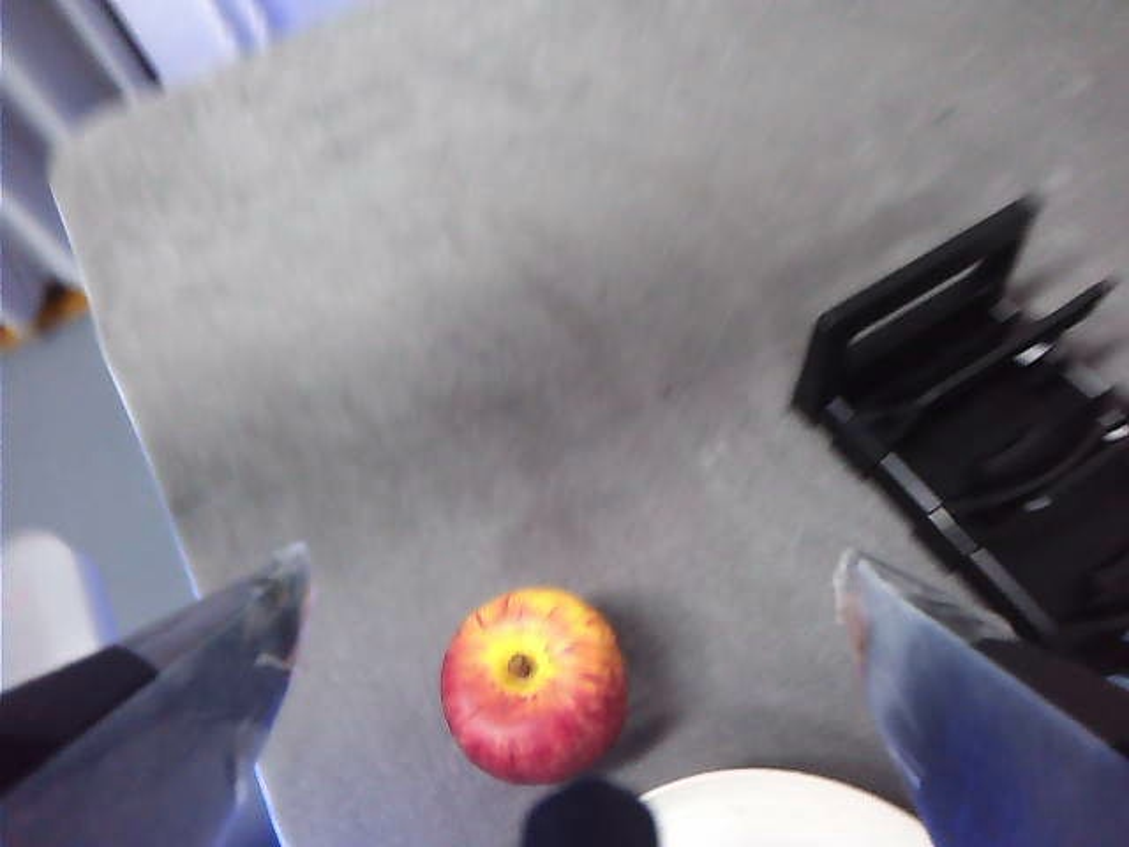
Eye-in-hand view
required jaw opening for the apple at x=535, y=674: 7 centimeters
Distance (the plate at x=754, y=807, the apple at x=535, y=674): 10 centimeters
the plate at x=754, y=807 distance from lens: 30 centimeters
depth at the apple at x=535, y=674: 28 centimeters
